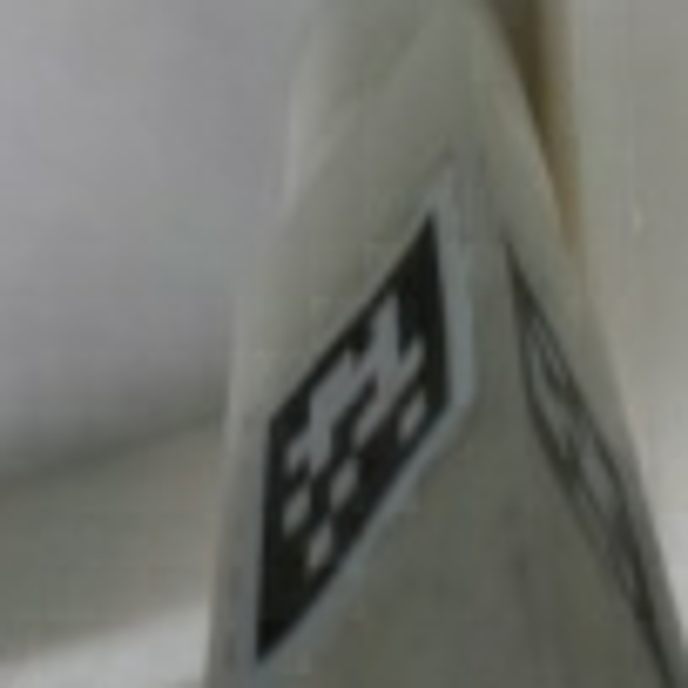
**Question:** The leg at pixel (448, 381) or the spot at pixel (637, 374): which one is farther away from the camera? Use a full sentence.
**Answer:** Of the two, the leg at pixel (448, 381) and the spot at pixel (637, 374), the farther is the spot at pixel (637, 374).

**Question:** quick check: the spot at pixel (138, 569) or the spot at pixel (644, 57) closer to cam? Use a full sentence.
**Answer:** Measured from the camera, the closer of the spot at pixel (138, 569) and the spot at pixel (644, 57) is the spot at pixel (644, 57).

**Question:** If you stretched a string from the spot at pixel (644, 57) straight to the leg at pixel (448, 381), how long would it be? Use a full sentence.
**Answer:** The spot at pixel (644, 57) and the leg at pixel (448, 381) are 1.8 inches apart.

